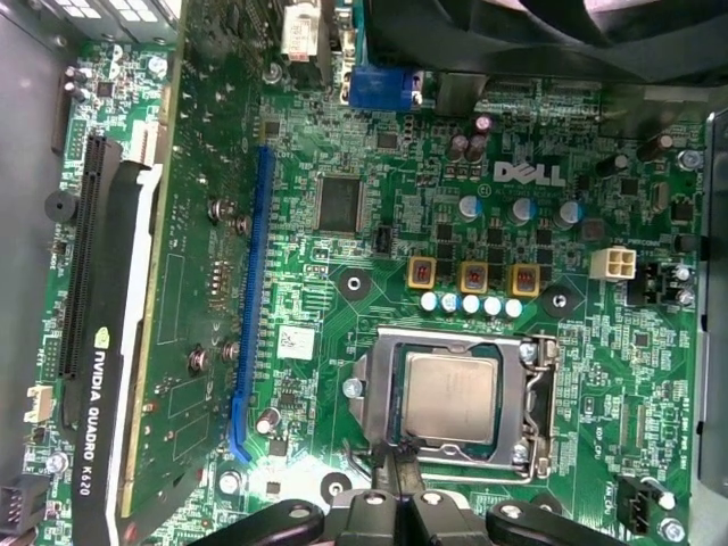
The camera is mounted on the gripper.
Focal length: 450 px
Please report the distance between the lens and the cpu seen at (452, 396).
Answer: 15.8 cm
Please report the distance between the lens and the graphics card seen at (115, 342).
Answer: 9.8 cm
Please report the distance between the lens and the point at (718, 212).
Answer: 16.8 cm
